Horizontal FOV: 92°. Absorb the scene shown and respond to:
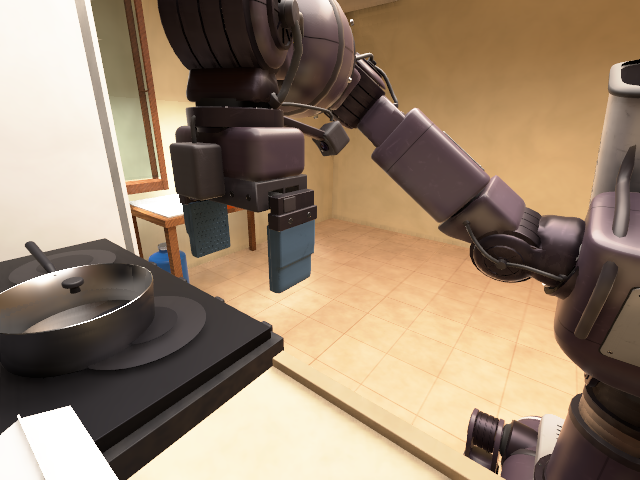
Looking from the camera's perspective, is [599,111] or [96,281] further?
[599,111]

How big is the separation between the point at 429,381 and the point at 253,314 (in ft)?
4.216

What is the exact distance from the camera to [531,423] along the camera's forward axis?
88.2 cm

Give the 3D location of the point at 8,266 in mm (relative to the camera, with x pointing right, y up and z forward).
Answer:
(-963, -82, 960)

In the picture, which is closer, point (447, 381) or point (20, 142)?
point (20, 142)

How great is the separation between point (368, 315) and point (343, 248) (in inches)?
54.63

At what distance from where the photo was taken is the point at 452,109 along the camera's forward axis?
11.362ft

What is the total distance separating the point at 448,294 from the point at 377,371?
1199mm

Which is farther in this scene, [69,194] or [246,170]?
[69,194]

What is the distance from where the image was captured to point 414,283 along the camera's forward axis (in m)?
2.859

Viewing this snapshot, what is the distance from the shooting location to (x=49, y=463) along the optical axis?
31.0cm

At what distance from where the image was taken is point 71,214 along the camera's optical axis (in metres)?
1.244

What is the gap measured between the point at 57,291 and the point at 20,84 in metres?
0.835

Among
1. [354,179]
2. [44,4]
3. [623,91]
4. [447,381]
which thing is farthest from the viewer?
[354,179]

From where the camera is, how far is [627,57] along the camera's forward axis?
2.576 metres

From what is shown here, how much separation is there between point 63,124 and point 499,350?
2555mm

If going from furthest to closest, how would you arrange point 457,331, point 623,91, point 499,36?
point 499,36 > point 457,331 > point 623,91

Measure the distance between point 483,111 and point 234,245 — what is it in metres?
3.041

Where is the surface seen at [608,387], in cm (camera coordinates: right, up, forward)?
(51.5, -26.3, 55.4)

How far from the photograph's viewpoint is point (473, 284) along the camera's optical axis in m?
2.863

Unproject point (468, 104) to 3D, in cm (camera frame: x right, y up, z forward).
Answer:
(160.5, 146.4, 335.7)

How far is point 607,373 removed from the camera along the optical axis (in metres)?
0.468

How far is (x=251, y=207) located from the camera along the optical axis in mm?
210
